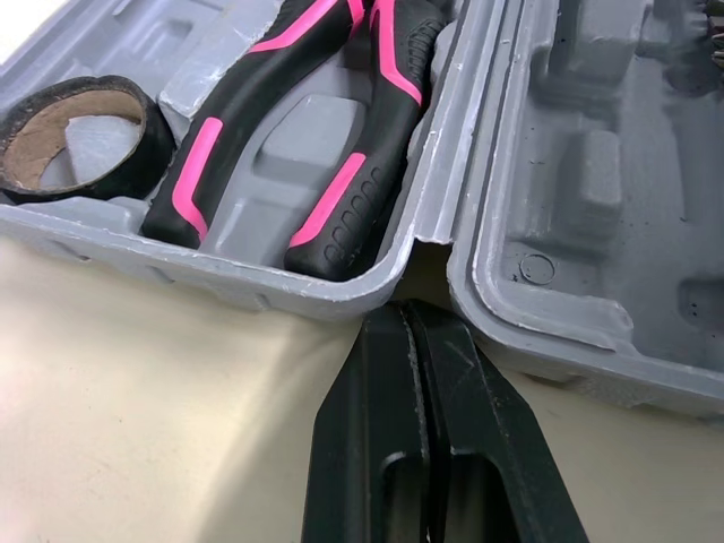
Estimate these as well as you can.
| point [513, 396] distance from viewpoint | 6.7 cm |
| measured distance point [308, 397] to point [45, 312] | 6.5 cm |
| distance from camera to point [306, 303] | 8.6 cm |
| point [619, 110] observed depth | 11.7 cm |
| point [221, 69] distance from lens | 11.8 cm |
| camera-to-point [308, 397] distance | 9.1 cm |
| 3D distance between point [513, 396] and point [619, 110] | 9.2 cm |
